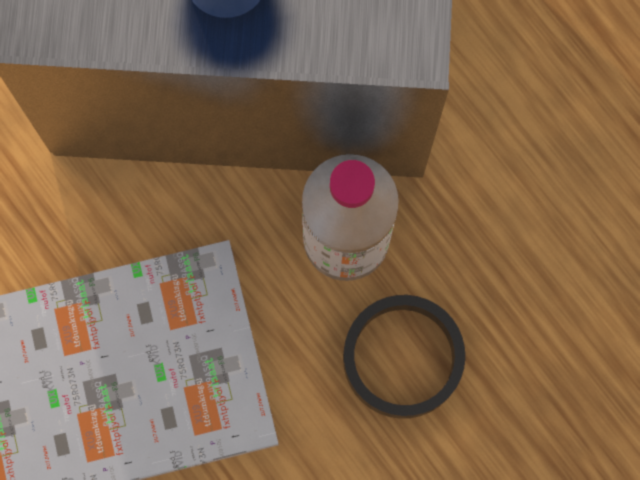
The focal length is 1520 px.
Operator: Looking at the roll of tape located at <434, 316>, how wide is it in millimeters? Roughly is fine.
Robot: 92 mm
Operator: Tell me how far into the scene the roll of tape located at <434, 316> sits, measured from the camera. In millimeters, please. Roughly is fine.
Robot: 1157 mm
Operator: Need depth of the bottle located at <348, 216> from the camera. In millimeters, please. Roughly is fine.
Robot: 1031 mm
